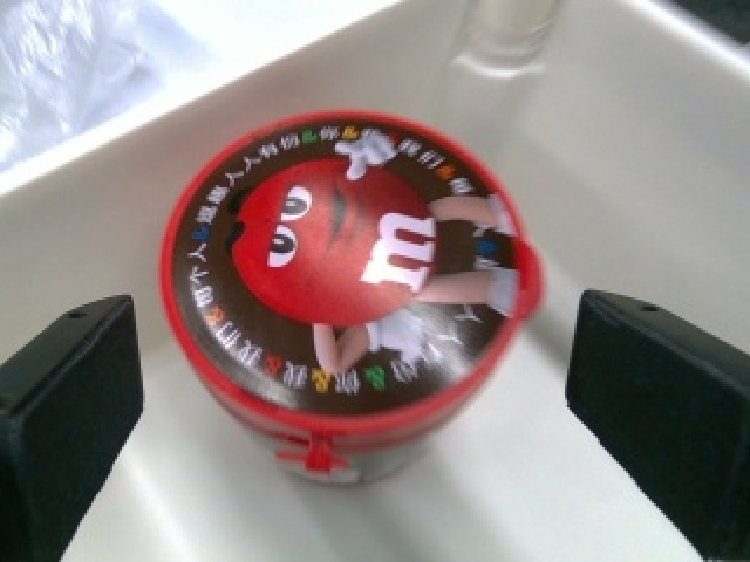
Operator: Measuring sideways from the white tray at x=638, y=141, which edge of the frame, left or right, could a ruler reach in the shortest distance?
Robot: right
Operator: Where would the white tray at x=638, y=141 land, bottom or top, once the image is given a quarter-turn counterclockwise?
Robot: top
